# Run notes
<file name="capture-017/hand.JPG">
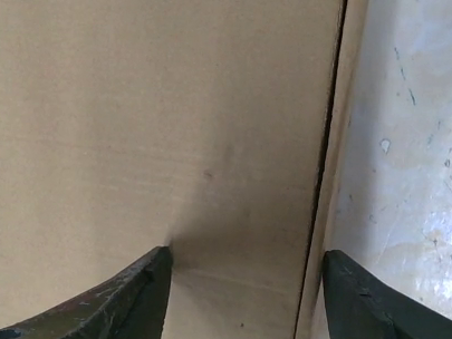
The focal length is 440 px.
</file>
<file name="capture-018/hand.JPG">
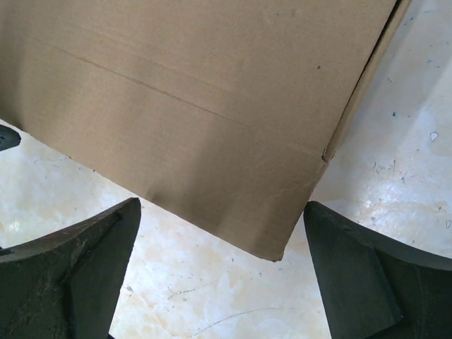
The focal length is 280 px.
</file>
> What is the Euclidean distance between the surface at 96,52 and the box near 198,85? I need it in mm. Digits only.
69
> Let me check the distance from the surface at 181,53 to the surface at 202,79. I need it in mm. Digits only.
18
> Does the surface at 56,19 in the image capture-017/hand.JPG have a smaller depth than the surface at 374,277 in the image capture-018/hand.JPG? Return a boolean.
False
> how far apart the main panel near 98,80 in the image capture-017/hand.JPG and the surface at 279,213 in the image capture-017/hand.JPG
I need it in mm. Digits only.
76
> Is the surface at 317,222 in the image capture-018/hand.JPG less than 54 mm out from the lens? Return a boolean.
False
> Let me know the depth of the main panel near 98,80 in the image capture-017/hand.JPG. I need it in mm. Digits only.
153
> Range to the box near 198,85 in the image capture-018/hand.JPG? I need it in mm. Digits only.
141
